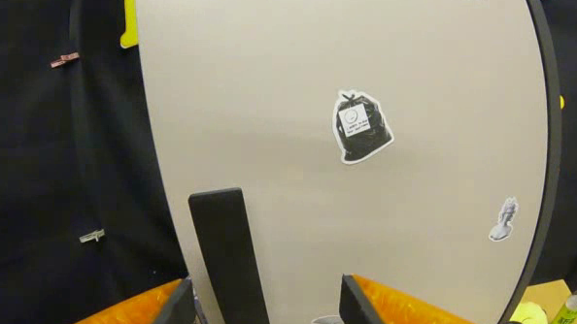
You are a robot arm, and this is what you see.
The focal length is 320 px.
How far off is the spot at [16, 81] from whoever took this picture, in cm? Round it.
Roughly 63 cm.

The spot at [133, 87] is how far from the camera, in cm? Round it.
The camera is 81 cm from the spot at [133, 87].

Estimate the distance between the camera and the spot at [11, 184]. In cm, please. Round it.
Its depth is about 60 cm.

